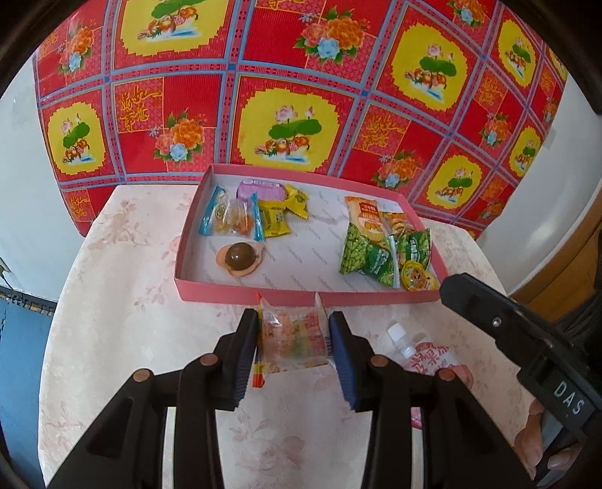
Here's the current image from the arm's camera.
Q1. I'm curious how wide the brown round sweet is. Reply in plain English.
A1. Somewhere near 2.6 cm.

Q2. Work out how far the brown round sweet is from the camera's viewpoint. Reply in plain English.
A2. Maybe 20.0 cm.

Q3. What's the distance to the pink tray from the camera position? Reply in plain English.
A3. Estimated at 20.8 cm.

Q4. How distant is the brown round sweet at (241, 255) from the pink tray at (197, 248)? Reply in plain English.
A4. 4.7 cm or so.

